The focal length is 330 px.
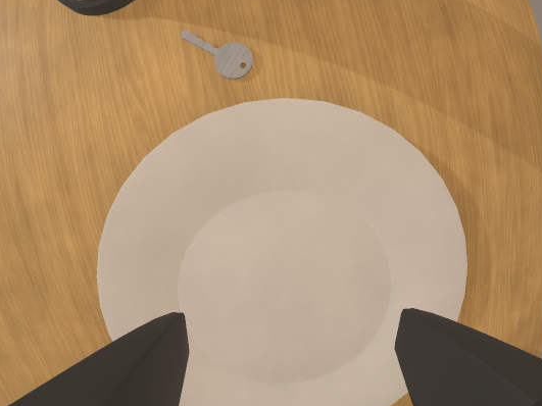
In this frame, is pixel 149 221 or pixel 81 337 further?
pixel 81 337

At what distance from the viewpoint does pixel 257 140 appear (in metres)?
0.20

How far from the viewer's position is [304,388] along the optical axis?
23.5cm

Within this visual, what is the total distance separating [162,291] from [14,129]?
0.584 ft

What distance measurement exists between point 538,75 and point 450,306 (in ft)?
0.68

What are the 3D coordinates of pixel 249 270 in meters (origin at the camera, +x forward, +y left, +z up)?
(0.219, 0.014, -0.046)

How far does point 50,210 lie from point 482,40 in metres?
0.36

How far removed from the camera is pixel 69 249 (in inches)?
8.63

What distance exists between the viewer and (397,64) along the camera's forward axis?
0.661 feet

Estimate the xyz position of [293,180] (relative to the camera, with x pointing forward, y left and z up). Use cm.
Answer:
(20.8, -1.4, 1.5)

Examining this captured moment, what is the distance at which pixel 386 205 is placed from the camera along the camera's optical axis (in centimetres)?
20.8

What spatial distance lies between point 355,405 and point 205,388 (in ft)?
0.41

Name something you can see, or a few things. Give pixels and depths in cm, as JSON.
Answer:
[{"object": "key", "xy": [226, 56], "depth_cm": 19.7}, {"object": "plate", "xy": [283, 262], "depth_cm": 21.9}]

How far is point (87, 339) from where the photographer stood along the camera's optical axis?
23.3 cm

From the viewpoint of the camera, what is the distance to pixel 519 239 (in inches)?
8.81

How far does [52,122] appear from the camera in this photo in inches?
8.00
